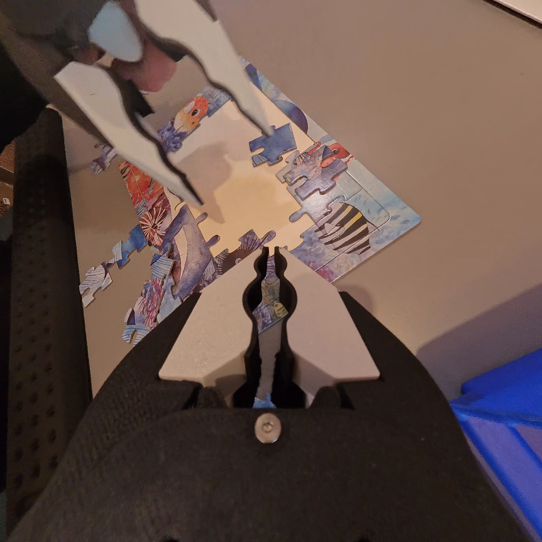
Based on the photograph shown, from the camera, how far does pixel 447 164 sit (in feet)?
0.552

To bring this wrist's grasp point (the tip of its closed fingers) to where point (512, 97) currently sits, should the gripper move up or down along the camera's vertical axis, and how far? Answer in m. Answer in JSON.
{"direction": "up", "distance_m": 0.111}

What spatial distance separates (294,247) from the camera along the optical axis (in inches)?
7.65

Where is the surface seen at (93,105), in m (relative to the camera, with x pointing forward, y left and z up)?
(0.138, 0.108, 0.101)

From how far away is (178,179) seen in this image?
6.48 inches

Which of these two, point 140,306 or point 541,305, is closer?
point 541,305

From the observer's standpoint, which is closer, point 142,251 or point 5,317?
point 142,251

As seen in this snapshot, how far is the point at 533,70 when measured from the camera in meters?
0.164

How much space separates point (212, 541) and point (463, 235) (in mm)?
194

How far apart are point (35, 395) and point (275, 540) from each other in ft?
1.044

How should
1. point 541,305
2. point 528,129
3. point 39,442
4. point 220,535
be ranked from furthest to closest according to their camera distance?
point 39,442, point 528,129, point 541,305, point 220,535

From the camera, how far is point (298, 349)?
2.80 inches

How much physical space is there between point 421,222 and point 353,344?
0.136 m

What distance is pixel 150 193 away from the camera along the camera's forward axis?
0.915ft

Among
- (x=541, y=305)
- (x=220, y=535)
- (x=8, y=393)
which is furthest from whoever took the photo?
(x=8, y=393)

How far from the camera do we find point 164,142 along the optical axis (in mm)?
295

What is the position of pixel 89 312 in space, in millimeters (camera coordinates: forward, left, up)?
(264, 211, -48)

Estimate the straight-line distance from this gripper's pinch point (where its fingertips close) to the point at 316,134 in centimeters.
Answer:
13.8

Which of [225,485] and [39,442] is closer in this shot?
[225,485]

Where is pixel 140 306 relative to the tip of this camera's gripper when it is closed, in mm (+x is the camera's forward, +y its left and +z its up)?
(85, 137, -52)

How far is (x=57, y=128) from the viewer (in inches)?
15.66

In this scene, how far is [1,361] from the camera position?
0.879 ft

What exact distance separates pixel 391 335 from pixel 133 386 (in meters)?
0.079

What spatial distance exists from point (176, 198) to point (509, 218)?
0.289 meters

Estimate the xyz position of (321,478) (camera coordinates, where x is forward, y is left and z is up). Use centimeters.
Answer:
(4.3, -1.0, -3.9)

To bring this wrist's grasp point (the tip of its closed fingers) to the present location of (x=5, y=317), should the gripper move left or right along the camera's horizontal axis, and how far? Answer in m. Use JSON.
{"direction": "left", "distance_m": 0.334}

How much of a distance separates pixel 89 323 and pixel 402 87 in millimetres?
393
